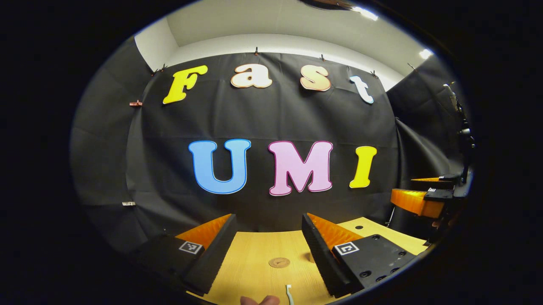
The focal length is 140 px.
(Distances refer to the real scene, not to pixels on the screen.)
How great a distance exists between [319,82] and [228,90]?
0.537 meters

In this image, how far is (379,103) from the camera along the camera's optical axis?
676 mm

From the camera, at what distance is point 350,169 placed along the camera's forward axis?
0.695 m

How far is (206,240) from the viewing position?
8.1 cm

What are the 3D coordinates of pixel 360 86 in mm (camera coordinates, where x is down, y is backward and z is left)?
(-551, -666, -619)

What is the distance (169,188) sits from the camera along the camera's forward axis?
2.002ft

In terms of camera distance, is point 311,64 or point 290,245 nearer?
point 290,245

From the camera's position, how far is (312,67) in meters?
0.666

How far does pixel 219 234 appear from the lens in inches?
3.73

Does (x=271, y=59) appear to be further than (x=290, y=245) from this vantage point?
Yes

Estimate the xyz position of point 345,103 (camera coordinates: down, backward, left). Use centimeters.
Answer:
(-36.8, -67.7, -45.6)

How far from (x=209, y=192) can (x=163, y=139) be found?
0.456 metres

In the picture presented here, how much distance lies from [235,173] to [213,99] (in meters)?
0.479

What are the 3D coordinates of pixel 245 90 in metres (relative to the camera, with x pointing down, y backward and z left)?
(-0.406, -0.653, 0.137)

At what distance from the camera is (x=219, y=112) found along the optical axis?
646 mm

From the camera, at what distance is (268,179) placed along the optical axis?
0.671 m

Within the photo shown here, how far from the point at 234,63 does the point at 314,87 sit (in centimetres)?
52.4

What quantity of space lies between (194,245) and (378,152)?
1.005 meters

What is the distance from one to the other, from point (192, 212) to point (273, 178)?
535 mm

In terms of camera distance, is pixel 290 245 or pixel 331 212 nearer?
pixel 290 245

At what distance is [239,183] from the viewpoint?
65.8 centimetres
